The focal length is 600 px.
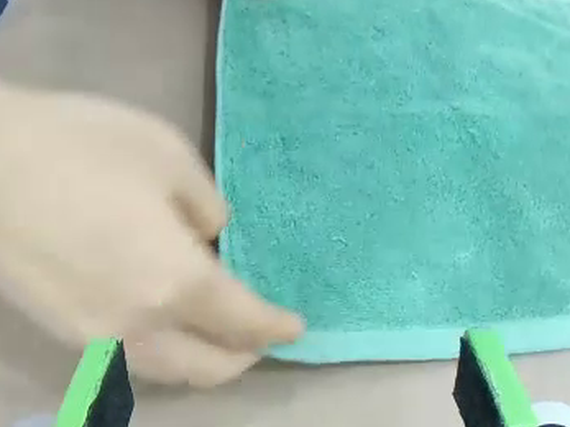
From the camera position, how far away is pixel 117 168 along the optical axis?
19.9 cm

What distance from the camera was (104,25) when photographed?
16.47 inches

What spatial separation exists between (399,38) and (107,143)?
11.67 inches

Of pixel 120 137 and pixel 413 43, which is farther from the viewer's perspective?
pixel 413 43

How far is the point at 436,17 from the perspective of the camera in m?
0.45

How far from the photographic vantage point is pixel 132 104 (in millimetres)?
377

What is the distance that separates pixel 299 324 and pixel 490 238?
150mm

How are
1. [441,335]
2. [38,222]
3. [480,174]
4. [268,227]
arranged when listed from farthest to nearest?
[480,174] → [268,227] → [441,335] → [38,222]

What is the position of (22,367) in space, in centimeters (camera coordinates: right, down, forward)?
(-13.2, 7.8, 27.3)

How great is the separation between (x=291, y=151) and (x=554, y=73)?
0.23m

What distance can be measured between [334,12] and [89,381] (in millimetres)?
386

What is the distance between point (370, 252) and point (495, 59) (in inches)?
8.12

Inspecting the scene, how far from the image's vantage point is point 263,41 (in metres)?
0.41

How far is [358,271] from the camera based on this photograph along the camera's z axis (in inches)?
12.63

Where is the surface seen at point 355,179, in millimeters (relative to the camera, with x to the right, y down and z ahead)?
(42, -20, 353)

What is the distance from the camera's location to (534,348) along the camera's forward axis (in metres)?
0.30

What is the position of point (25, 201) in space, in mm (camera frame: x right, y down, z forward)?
(-85, -3, 182)

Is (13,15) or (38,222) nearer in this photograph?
(38,222)

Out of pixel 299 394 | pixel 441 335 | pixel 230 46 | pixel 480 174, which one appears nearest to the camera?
pixel 299 394

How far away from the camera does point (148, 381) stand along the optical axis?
27.8 centimetres

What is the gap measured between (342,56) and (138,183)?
0.25 meters

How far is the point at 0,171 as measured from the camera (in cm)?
17.8

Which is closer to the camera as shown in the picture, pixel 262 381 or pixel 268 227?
pixel 262 381
